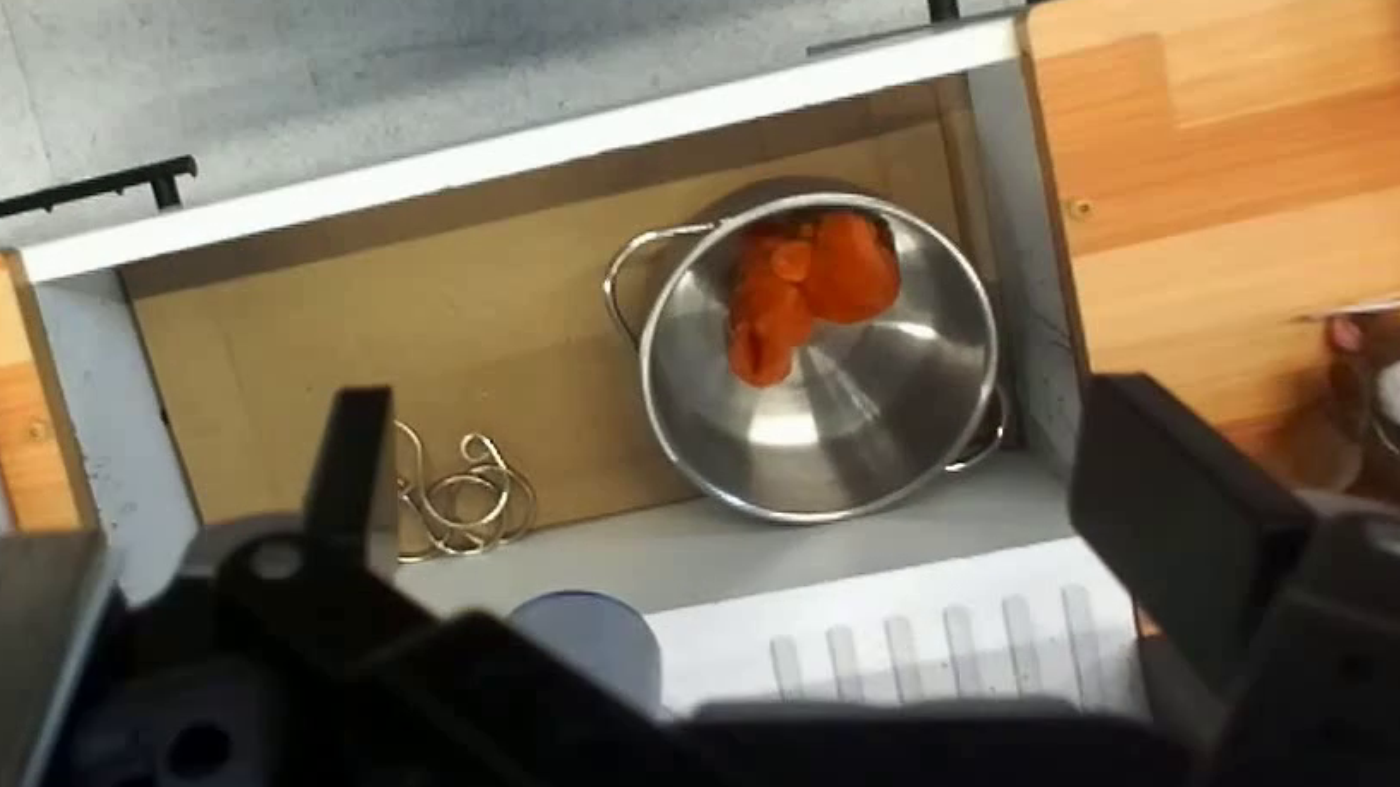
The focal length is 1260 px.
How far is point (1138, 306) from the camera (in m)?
0.377
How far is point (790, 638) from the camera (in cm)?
40.4
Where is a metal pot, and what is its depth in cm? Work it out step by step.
Location: (814, 448)
Edge pixels: (644, 409), (983, 288)
Size in pixels = √((983 − 644)² + (409 − 288)²) = 360 px
Physical size ≈ 12.4 cm
Depth = focal length × physical size ÷ size in pixels = 1260 × 12.4 ÷ 360 = 43.4 cm
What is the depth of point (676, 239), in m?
0.473
